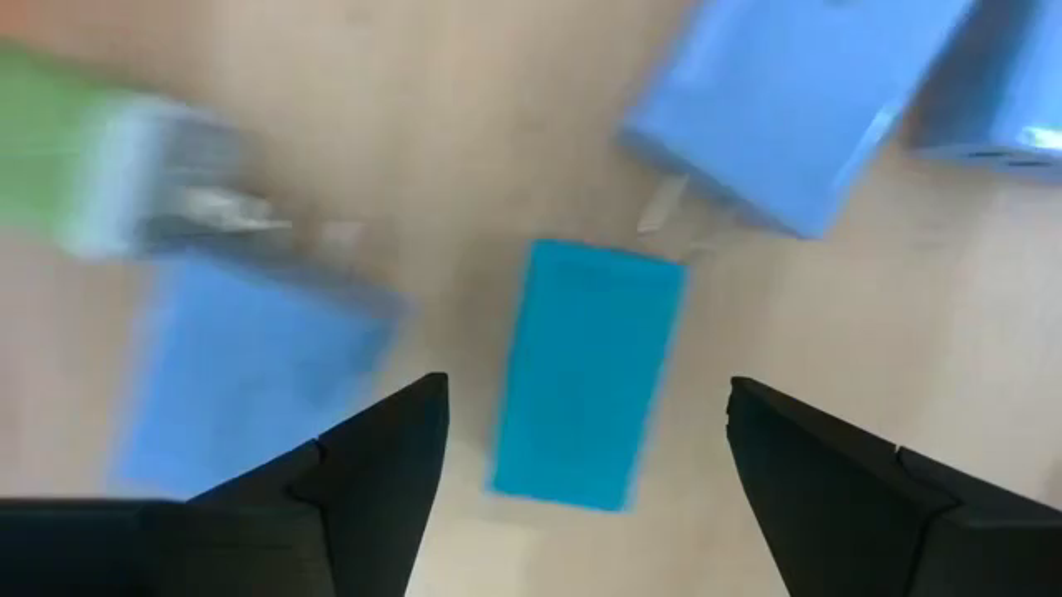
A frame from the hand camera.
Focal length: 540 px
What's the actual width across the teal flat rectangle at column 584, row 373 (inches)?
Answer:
1.3 inches
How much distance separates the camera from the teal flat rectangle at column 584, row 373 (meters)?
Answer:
0.119 meters
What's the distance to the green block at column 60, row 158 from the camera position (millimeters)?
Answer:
93 millimeters
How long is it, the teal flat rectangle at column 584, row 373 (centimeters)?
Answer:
5.9 centimeters
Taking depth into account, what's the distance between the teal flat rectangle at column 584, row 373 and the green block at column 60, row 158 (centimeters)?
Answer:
10.6 centimeters
